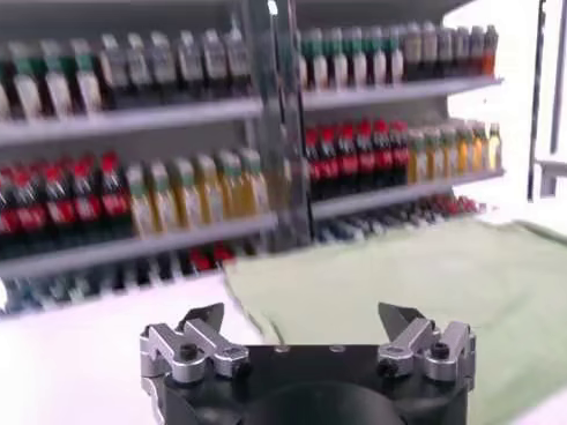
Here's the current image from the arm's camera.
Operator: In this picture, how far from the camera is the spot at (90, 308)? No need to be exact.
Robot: About 0.45 metres
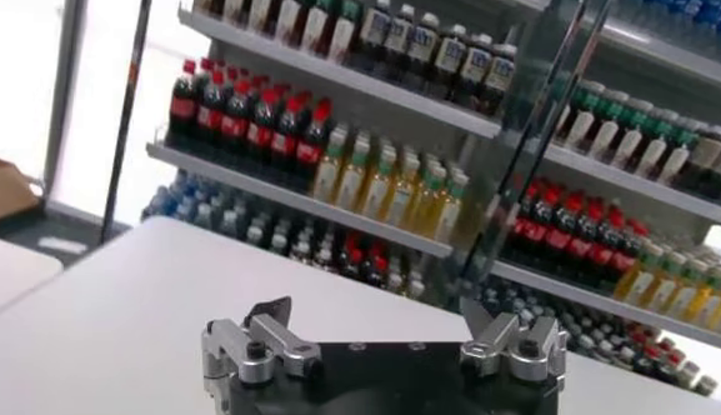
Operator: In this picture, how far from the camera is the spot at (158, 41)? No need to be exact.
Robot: About 1.54 metres
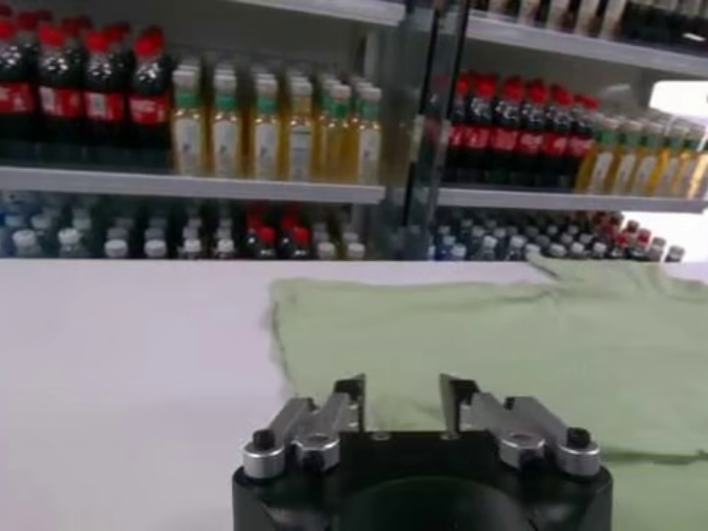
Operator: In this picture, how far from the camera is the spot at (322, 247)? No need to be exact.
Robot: About 1.09 metres
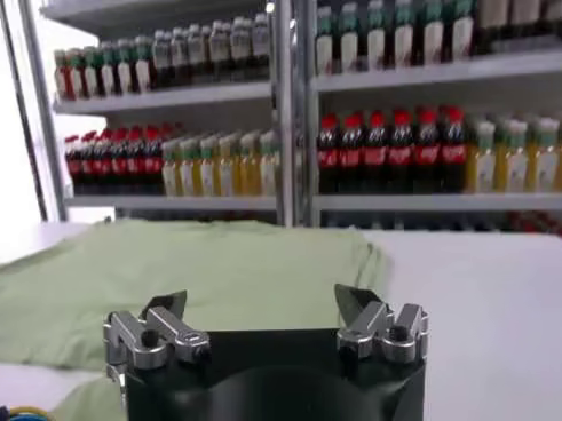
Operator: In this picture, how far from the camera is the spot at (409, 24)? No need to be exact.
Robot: About 0.74 metres
